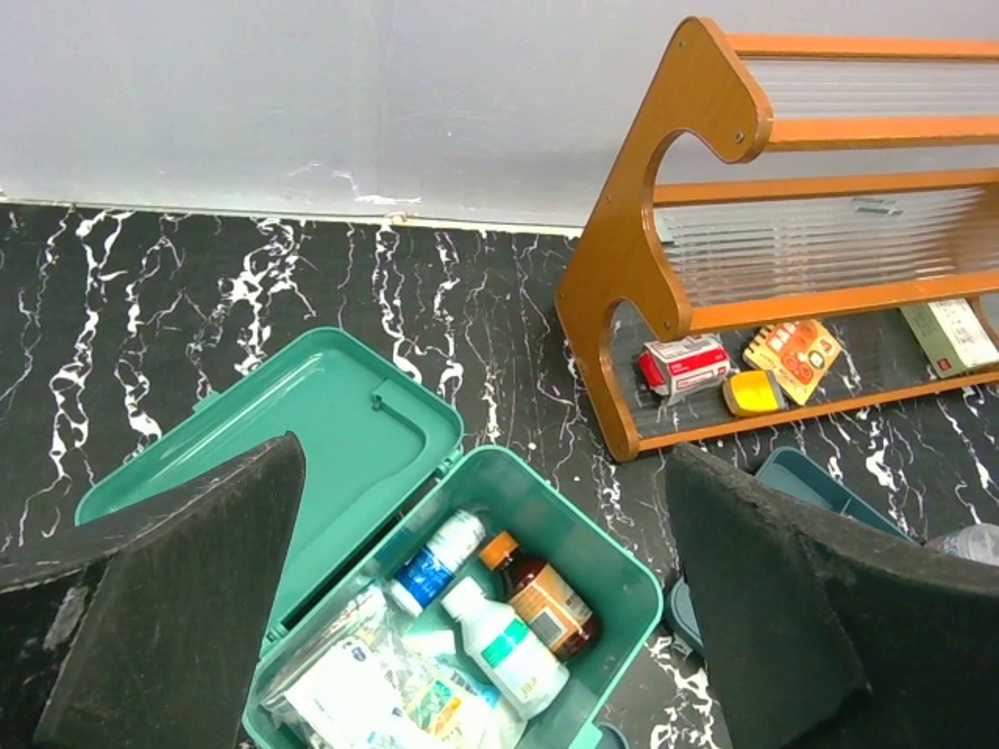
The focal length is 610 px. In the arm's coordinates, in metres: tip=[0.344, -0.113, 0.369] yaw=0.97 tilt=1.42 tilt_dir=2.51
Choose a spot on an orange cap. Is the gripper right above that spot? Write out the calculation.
Orange cap: at (501, 546)
Spot straight below the gripper: (392, 635)
Gap right in the picture ≈ 0.078 m
Gap up in the picture ≈ 0.069 m
Picture right, in the arm's axes = (cos(yaw), sin(yaw)) = (cos(0.97), sin(0.97)) = (0.565, 0.825)
Picture up, in the arm's axes = (-sin(yaw), cos(yaw)) = (-0.825, 0.565)
Move = gap right × picture right + gap up × picture up = 0.078 × (0.565, 0.825) + 0.069 × (-0.825, 0.565) = (-0.013, 0.103) m
Goal = tip + move = (0.344, -0.113) + (-0.013, 0.103) = (0.331, -0.010) m
Distance to move = √((-0.013)² + 0.103²) = 0.104 m
Lined up (within 0.02 m)? 0.104 ≥ 0.02, so no
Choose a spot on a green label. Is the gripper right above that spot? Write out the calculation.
Green label: at (515, 632)
Spot straight below the gripper: (392, 635)
Gap right in the picture ≈ 0.086 m
Gap up in the picture ≈ 0.008 m
Picture right, in the arm's axes = (cos(yaw), sin(yaw)) = (cos(0.97), sin(0.97)) = (0.565, 0.825)
Picture up, in the arm's axes = (-sin(yaw), cos(yaw)) = (-0.825, 0.565)
Move = gap right × picture right + gap up × picture up = 0.086 × (0.565, 0.825) + 0.008 × (-0.825, 0.565) = (0.042, 0.075) m
Goal = tip + move = (0.344, -0.113) + (0.042, 0.075) = (0.386, -0.038) m
Distance to move = √(0.042² + 0.075²) = 0.086 m
Lined up (within 0.02 m)? 0.086 ≥ 0.02, so no
